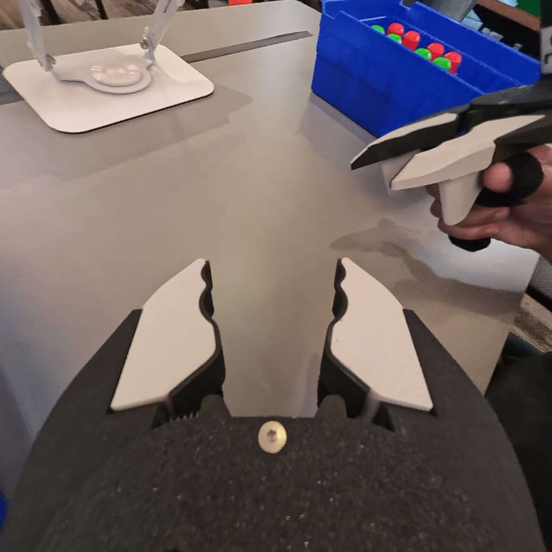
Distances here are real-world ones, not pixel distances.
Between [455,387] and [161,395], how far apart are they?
0.256ft

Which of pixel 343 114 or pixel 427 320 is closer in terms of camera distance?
pixel 427 320

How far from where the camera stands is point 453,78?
0.258m

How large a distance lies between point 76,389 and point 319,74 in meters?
0.487

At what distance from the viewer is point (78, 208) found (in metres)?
0.226

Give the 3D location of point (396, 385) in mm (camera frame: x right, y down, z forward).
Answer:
(33, 30, 63)

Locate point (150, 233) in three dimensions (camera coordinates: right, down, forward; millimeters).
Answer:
(-123, -42, 226)

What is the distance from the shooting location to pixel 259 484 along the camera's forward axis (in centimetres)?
4.3

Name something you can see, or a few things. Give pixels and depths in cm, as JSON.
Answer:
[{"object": "bare grey table", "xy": [179, 209], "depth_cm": 24.4}, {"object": "blue bin", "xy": [388, 86], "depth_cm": 31.1}]

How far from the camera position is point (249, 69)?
1.326 feet

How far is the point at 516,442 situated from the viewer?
18.1cm

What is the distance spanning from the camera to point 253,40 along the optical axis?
462 mm

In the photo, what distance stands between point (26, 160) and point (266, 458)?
0.362 meters

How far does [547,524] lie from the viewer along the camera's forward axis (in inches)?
6.04

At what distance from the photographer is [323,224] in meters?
0.266

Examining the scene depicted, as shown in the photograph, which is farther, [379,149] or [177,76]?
[177,76]

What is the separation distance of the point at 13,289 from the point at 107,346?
0.190 metres

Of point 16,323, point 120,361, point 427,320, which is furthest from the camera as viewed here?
point 427,320
